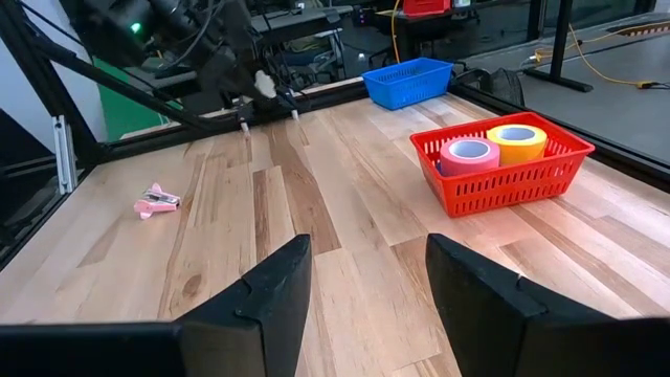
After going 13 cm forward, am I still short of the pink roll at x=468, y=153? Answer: Yes
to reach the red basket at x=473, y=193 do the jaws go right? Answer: Yes
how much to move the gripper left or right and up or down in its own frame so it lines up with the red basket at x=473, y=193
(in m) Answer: Aligning the claw with the red basket at x=473, y=193 in the gripper frame takes 0.123 m right and 0.067 m down.
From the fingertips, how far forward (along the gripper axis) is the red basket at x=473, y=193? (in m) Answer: 0.220 m forward.
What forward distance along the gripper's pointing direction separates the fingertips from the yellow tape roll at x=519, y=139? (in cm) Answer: The yellow tape roll at x=519, y=139: 27.3 cm.
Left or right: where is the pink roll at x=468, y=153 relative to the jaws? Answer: Right.
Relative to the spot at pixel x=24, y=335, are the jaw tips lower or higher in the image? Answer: In the image, the jaw tips appear higher than the spot at pixel x=24, y=335.
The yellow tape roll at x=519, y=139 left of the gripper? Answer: No
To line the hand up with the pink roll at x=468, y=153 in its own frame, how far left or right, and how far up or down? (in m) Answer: To line the gripper up with the pink roll at x=468, y=153 in its own frame, it should move 0.127 m right and 0.036 m down.
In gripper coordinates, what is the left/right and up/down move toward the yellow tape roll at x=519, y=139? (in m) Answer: Move the gripper 0.187 m right and 0.024 m down.
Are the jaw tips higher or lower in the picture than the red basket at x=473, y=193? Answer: In the picture, the jaw tips appear lower than the red basket at x=473, y=193.
